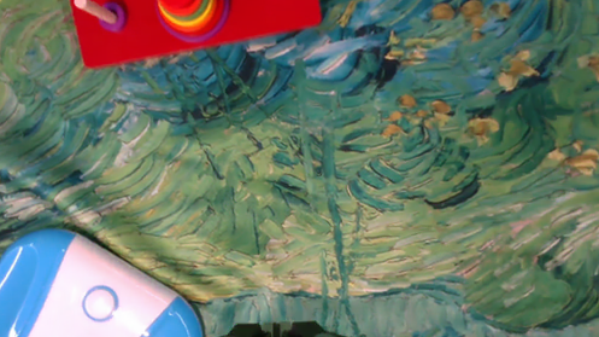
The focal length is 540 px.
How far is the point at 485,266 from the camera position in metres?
0.422

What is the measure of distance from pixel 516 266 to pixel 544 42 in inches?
6.57

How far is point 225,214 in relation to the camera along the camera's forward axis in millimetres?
426

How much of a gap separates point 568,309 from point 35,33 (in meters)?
0.461

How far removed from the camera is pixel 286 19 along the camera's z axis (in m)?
0.403

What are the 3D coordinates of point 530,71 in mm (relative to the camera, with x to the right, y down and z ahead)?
(170, -70, 411)

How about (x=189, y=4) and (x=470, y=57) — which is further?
(x=470, y=57)

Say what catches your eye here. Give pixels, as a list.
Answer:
- red ring-stacking toy [194, 6]
- round ring-marked button [99, 302]

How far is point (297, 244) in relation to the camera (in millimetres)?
427

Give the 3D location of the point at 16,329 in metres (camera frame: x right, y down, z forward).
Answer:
(-0.218, 0.123, 0.408)

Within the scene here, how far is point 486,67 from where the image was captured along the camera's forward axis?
0.412 meters

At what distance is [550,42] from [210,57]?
9.86 inches

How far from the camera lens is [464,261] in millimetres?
423

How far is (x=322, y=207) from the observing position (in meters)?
0.422

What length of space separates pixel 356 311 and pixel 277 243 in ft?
0.269

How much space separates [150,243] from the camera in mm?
427

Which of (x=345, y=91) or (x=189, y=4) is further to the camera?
(x=345, y=91)

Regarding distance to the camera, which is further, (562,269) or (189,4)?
(562,269)
